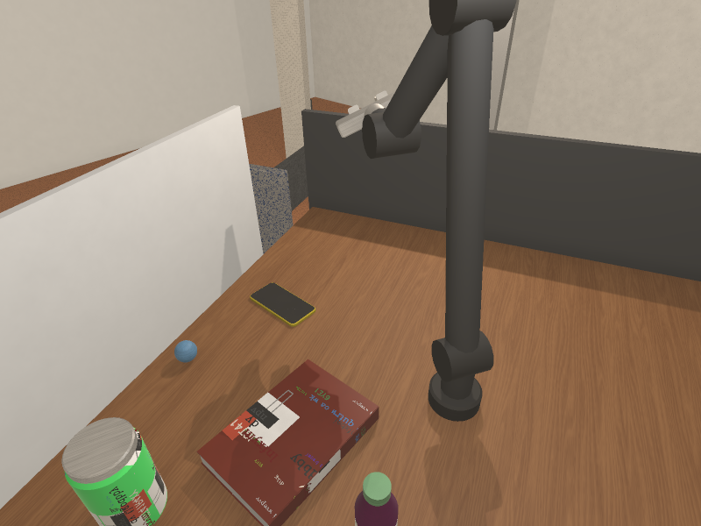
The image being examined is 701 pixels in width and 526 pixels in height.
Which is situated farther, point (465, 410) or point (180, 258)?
point (180, 258)

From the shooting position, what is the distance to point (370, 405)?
69.7cm

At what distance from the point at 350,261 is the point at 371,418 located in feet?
1.496

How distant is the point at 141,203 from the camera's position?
39.12 inches

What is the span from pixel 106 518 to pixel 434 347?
48.2 cm

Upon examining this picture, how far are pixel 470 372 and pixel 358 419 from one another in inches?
7.22

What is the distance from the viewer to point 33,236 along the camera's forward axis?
2.583 feet

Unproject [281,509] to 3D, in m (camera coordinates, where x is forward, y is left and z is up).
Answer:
(0.569, 0.088, -0.316)

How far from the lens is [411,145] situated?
2.140 ft

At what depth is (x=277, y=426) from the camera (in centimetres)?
66.9

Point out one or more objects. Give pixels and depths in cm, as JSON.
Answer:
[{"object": "book", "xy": [288, 442], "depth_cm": 64.7}, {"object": "phone", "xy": [282, 304], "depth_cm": 93.3}, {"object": "jar", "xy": [115, 474], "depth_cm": 50.7}, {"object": "ball", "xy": [186, 351], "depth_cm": 79.5}]

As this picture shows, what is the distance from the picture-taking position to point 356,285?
0.996 metres

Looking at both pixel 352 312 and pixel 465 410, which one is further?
pixel 352 312

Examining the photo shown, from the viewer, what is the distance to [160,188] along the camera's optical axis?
103.6 cm

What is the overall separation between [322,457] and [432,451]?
0.166 metres

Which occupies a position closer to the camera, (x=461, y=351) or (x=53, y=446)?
(x=461, y=351)

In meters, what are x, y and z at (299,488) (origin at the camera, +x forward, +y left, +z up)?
(0.591, 0.068, -0.300)

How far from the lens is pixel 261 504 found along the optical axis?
57.5cm
